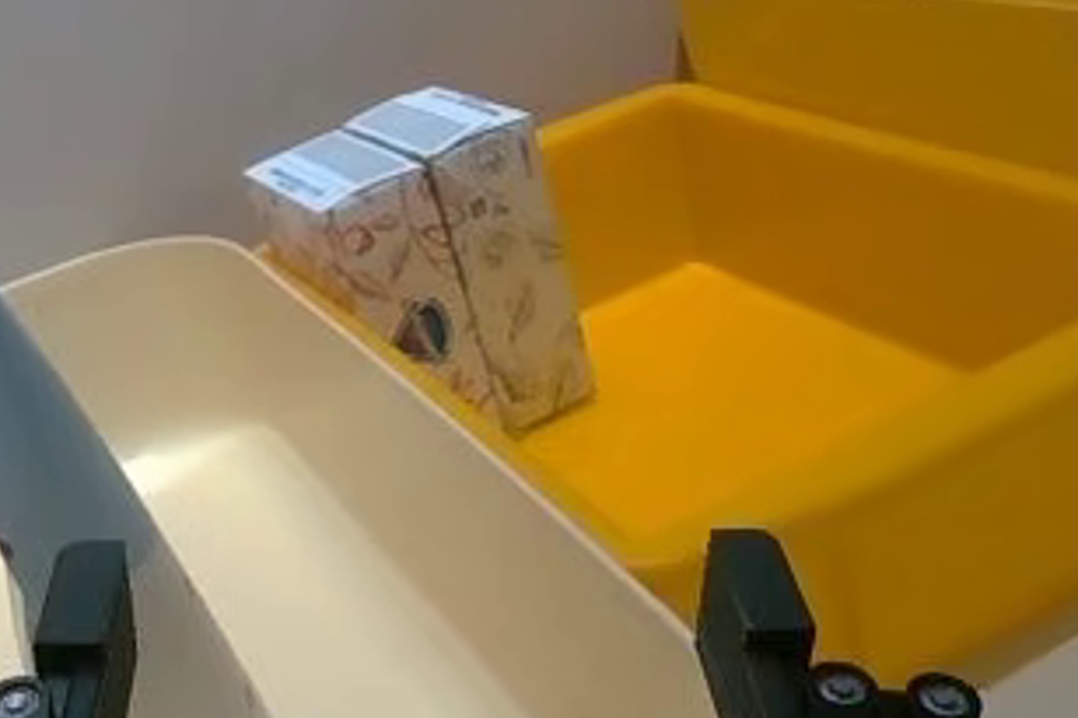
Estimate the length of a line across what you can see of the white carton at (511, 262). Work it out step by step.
Actual size ≈ 10.9 cm
Endpoints: (424, 93), (581, 398)
Size in the image = √((581 - 424)² + (398 - 93)²) = 343 px
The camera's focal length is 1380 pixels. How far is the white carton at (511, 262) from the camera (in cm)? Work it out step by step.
Depth = focal length × actual size / size in the image = 1380 × 10.9 / 343 = 43.9 cm
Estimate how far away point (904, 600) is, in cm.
28.7
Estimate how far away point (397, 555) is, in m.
0.376
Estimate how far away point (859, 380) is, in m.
0.420
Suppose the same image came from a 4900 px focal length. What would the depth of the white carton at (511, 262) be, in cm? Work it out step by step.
Depth = focal length × actual size / size in the image = 4900 × 10.9 / 343 = 155.7 cm
